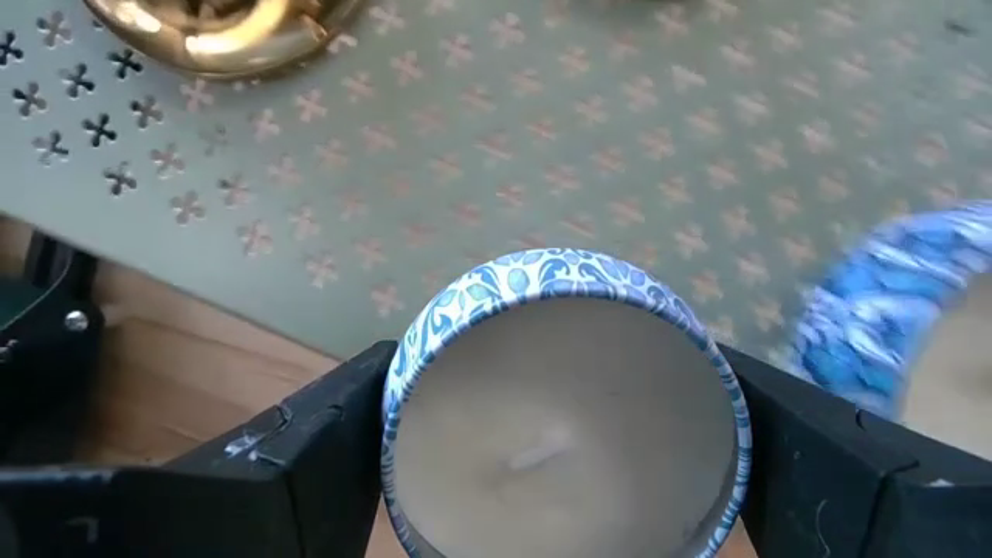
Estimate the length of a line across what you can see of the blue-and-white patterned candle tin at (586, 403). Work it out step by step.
Real span ≈ 5.8 cm
Edge pixels: (383, 403), (744, 403)
Span in the image = 744 - 383 = 361 px
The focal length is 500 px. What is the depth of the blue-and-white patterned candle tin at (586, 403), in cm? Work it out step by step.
Distance from the camera = focal length * real span / span in the image = 500 * 5.8 / 361 = 8.0 cm
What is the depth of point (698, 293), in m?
0.119
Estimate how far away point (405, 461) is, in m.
0.082
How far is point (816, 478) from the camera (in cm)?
6.9
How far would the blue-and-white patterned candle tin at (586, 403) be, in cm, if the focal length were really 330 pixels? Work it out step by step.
Distance from the camera = focal length * real span / span in the image = 330 * 5.8 / 361 = 5.3 cm
